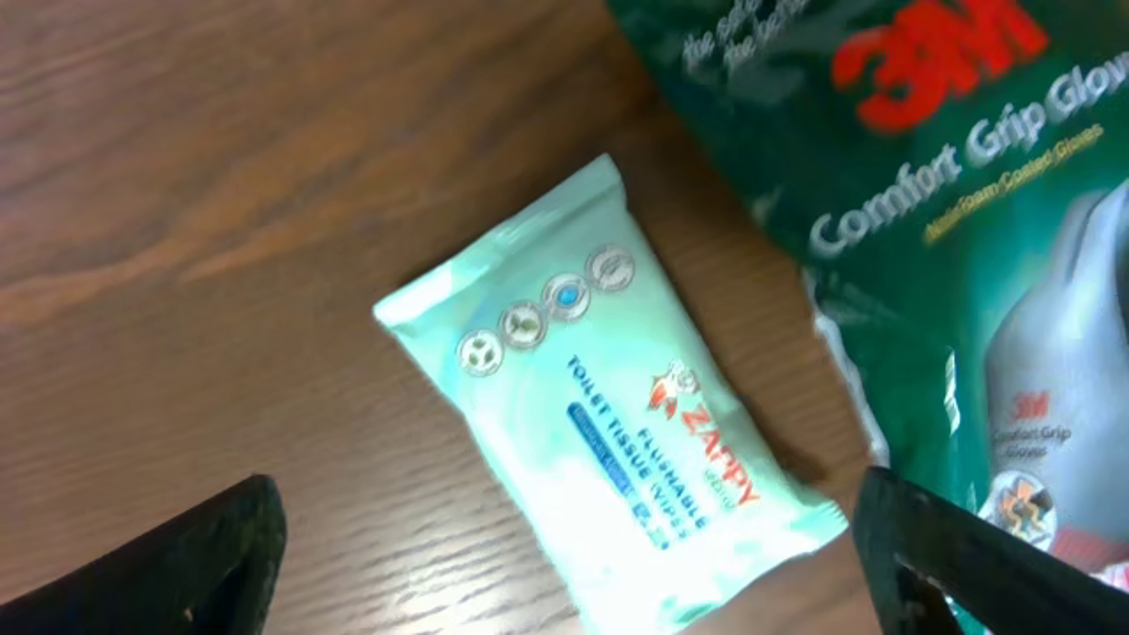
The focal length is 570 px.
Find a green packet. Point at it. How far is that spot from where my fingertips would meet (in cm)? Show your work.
Where the fingertips would meet: pixel (558, 525), depth ~ 9.5 cm
Green packet: pixel (547, 332), depth ~ 18.2 cm
Forward = object depth - fingertip depth = 18.2 - 9.5 = 8.7 cm
Right of the fingertips ~ -0.3 cm
Down from the fingertips ~ -2.9 cm
Total distance = sqrt(forward**2 + right**2 + down**2) = sqrt(8.7**2 + (-0.3)**2 + (-2.9)**2) = 9.2 cm
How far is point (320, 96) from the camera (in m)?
0.20
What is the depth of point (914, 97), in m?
0.15
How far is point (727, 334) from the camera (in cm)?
18.7
